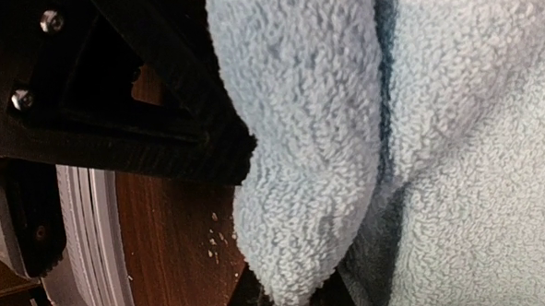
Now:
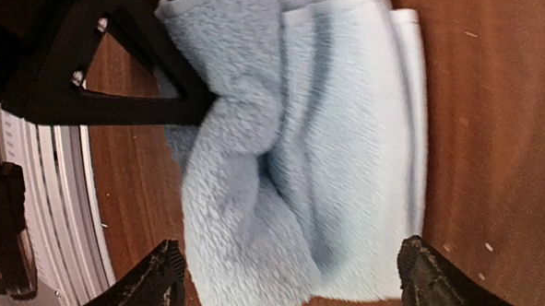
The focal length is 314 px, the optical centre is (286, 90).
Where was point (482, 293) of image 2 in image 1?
on the gripper
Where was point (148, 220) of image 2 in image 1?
[167, 291]
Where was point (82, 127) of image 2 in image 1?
[110, 183]
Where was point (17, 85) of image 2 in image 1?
moved
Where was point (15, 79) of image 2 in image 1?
moved
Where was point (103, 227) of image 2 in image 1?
[130, 279]
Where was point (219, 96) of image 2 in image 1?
moved
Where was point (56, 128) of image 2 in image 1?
[91, 175]
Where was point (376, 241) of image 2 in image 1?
out of view
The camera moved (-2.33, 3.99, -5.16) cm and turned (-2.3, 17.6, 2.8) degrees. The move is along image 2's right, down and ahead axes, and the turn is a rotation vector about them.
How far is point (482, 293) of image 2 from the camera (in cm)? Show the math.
In image 1: it moves with the camera, so can't triangulate
Estimated depth ~ 5.3 cm
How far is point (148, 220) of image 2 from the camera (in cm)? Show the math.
In image 1: (167, 291)
Lens distortion: too large to triangulate
Estimated depth ~ 19.3 cm
